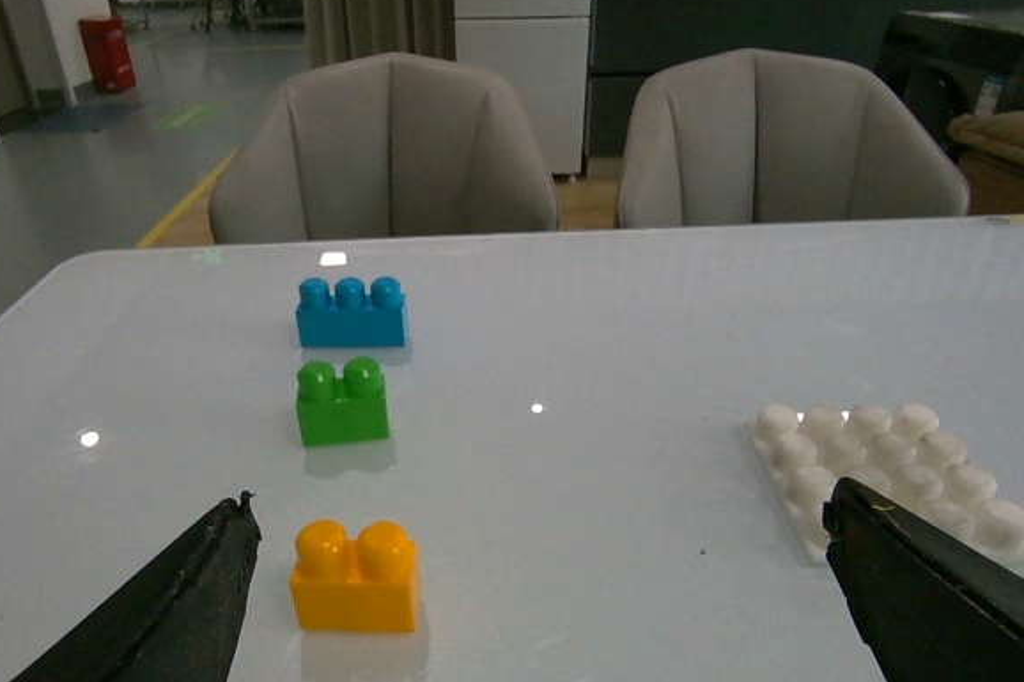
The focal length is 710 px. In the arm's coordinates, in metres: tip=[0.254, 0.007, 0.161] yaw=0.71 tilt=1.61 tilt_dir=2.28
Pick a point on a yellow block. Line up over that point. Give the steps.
Yellow block: at (355, 576)
Going straight down, the gripper lands: below the picture
Gap right in the picture ≈ -0.057 m
Gap up in the picture ≈ 0.188 m
Picture right, in the arm's axes = (cos(yaw), sin(yaw)) = (cos(0.71), sin(0.71)) = (0.758, 0.652)
Picture up, in the arm's axes = (-sin(yaw), cos(yaw)) = (-0.652, 0.758)
Move = gap right * picture right + gap up * picture up = -0.057 * (0.758, 0.652) + 0.188 * (-0.652, 0.758) = (-0.166, 0.105) m
Target = tip + move = (0.254, 0.007) + (-0.166, 0.105) = (0.088, 0.112) m
Length of the move = sqrt((-0.166)^2 + 0.105^2) = 0.196 m
Lined up already (within 0.02 m)? 0.196 >= 0.02, so no
